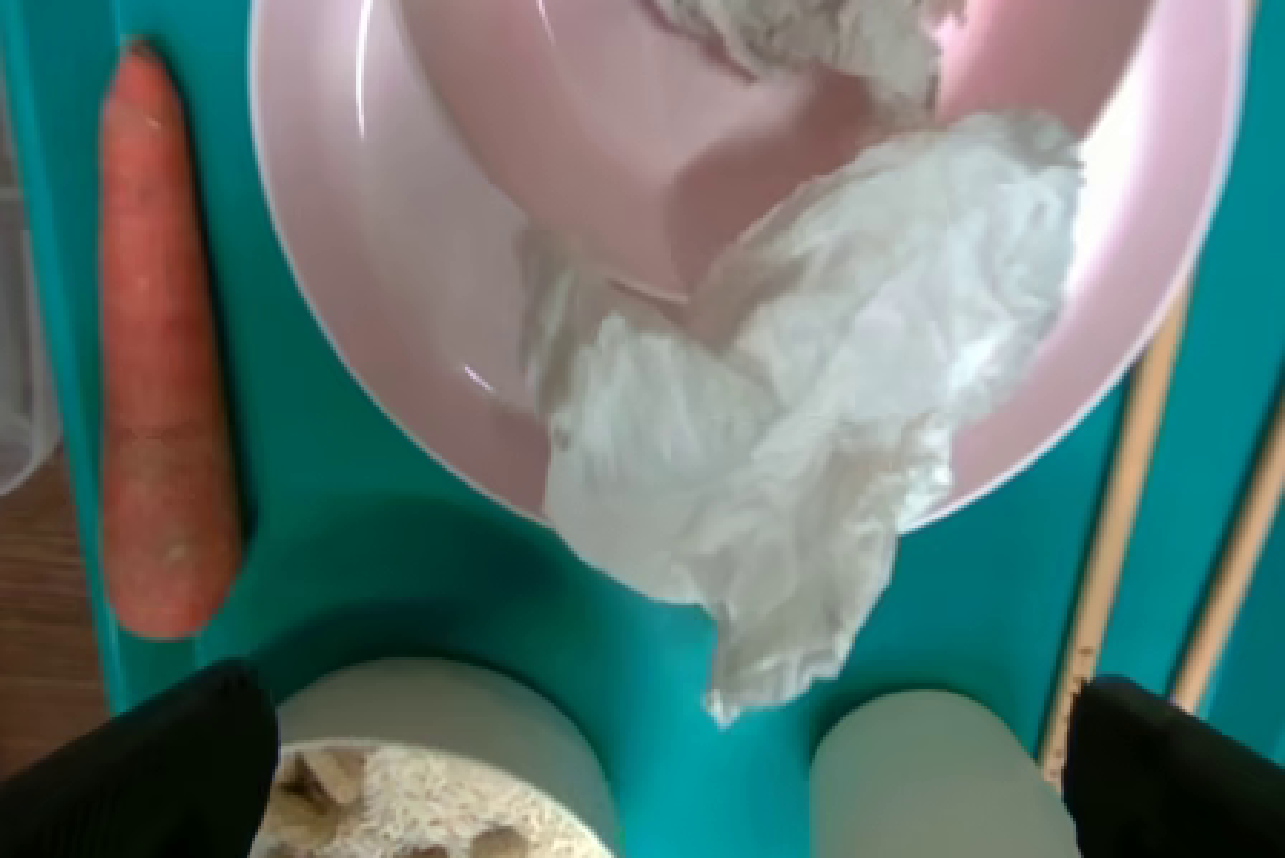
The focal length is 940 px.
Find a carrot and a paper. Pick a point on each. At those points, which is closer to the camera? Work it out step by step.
Carrot: pixel (170, 489), depth: about 19.9 cm
Paper: pixel (758, 420), depth: about 14.1 cm
Depths: 14.1 < 19.9
Answer: paper
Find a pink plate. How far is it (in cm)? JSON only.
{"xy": [400, 225], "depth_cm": 19.6}
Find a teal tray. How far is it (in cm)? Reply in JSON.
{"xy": [394, 566], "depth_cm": 23.6}
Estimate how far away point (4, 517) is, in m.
0.234
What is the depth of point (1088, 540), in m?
0.233
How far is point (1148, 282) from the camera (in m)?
0.190
